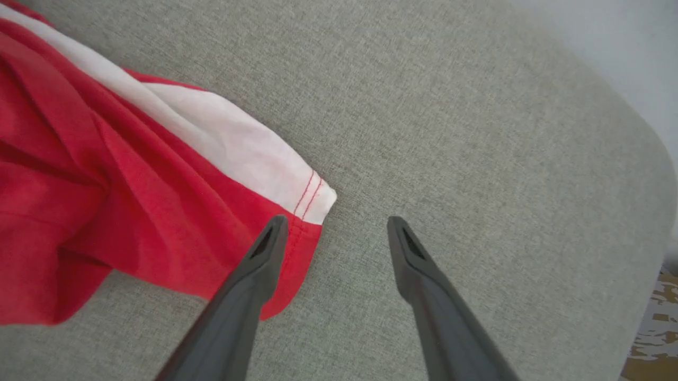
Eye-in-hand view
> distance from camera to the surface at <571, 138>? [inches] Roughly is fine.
8 in
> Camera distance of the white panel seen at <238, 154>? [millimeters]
134 mm
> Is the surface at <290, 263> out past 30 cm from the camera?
no
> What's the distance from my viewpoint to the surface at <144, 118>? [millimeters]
124 mm
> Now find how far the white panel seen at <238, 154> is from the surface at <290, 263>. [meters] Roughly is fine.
0.06 m
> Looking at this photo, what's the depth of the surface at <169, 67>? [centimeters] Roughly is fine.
13 cm
